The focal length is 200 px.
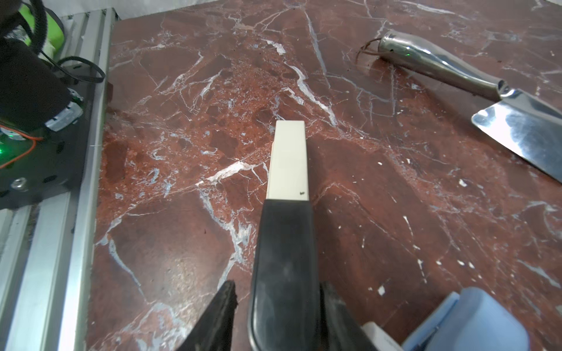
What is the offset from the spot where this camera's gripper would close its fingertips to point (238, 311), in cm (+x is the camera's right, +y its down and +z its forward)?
(-2.1, 2.9, 3.0)

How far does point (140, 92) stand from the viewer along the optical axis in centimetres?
24.8

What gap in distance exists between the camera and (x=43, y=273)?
14.1 centimetres

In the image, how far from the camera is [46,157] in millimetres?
182

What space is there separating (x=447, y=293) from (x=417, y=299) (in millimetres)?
20

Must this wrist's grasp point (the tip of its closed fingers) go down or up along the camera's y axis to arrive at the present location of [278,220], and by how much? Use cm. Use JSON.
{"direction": "up", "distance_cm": 3.1}

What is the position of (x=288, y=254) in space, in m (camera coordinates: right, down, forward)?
(0.006, 0.031, 0.085)

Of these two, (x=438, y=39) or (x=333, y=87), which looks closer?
(x=333, y=87)

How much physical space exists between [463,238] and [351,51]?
0.816 ft

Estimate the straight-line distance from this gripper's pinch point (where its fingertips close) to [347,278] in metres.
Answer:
0.06

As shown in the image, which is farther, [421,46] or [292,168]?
[421,46]

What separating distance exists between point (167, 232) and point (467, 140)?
278 mm

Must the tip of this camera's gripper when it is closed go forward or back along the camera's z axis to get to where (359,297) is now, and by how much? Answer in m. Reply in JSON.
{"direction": "forward", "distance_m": 0.031}

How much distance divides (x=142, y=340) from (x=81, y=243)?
0.286 feet

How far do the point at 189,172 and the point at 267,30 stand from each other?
267 millimetres

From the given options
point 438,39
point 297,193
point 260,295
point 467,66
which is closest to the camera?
point 260,295

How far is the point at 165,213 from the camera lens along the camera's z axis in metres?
0.16

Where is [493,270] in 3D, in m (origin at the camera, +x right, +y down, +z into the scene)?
(0.145, 0.058, 0.131)

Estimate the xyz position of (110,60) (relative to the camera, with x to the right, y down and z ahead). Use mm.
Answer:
(-241, -161, 292)

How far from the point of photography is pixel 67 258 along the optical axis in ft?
0.48

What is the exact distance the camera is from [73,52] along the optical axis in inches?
12.08

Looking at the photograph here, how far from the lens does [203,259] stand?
142 millimetres

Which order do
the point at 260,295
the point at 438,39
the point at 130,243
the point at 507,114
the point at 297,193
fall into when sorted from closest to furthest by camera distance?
1. the point at 260,295
2. the point at 297,193
3. the point at 130,243
4. the point at 507,114
5. the point at 438,39

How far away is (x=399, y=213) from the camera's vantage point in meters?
0.15

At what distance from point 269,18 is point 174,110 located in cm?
24.6

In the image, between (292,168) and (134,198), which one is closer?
(292,168)

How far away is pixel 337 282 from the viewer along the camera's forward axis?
13.0 centimetres
